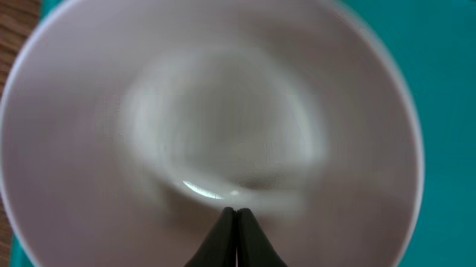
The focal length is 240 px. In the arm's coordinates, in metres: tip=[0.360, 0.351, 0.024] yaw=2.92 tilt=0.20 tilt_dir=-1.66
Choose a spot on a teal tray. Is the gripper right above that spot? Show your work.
Teal tray: pixel (425, 28)
Going straight down, the gripper lands at: (237, 185)
Gap right in the image: about 0.078 m
Gap up in the image: about 0.076 m
Image right, in the arm's axes = (cos(yaw), sin(yaw)) = (cos(2.92), sin(2.92)) = (-0.976, 0.220)
Image up, in the arm's axes = (-sin(yaw), cos(yaw)) = (-0.220, -0.976)
Move = gap right * image right + gap up * image up = 0.078 * (-0.976, 0.220) + 0.076 * (-0.220, -0.976) = (-0.093, -0.057) m
Goal = tip + move = (0.360, 0.351) + (-0.093, -0.057) = (0.267, 0.294) m
Distance to move = sqrt((-0.093)^2 + (-0.057)^2) = 0.109 m
Lined up (within 0.02 m)? 0.109 >= 0.02, so no
